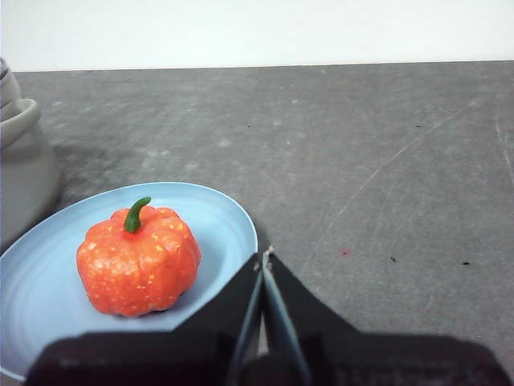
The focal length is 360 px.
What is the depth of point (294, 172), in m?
0.395
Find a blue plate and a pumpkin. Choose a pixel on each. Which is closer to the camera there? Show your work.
Blue plate: pixel (49, 265), depth ≈ 29.6 cm
Pumpkin: pixel (137, 260), depth ≈ 22.6 cm
Comparison: 22.6 < 29.6
Closer: pumpkin
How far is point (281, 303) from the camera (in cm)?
9.0
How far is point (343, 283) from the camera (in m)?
0.269
